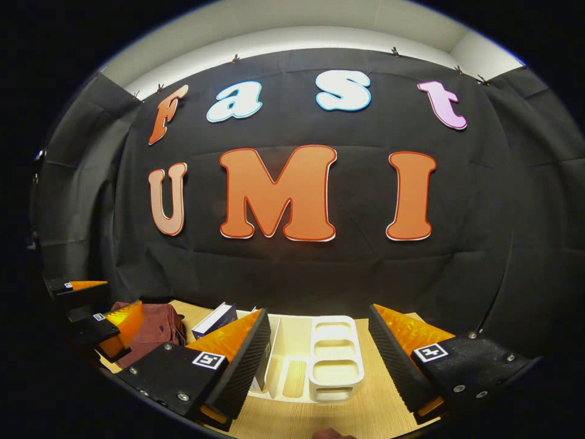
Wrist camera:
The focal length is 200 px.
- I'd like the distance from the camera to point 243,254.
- Roughly 0.611 metres.
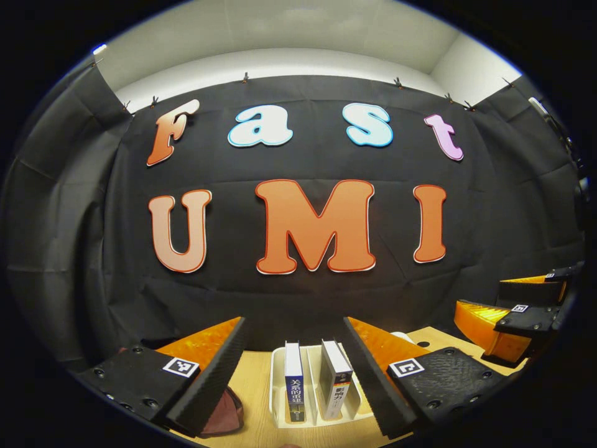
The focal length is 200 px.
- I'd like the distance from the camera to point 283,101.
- Roughly 0.663 metres.
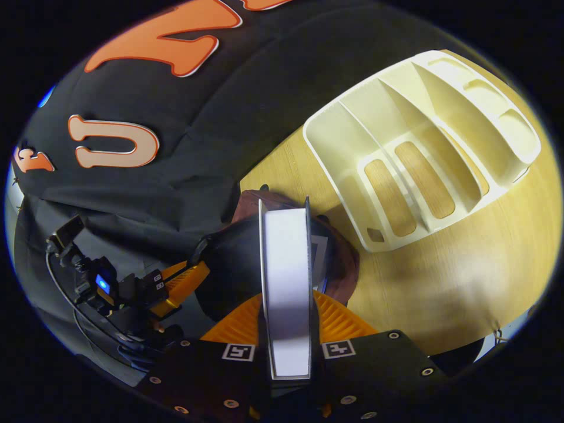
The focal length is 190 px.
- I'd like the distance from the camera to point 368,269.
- Roughly 0.340 metres.
